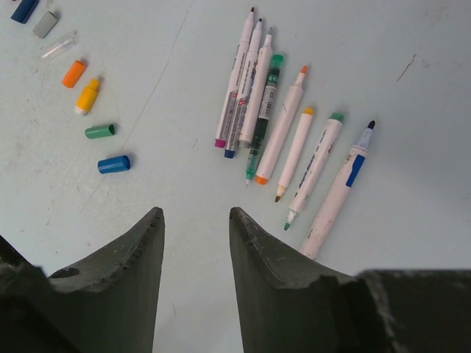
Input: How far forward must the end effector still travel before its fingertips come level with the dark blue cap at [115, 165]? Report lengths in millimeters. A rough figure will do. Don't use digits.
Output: One hundred thirty-six millimetres
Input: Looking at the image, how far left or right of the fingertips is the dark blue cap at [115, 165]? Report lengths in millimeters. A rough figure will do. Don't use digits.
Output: Left: eighty-four millimetres
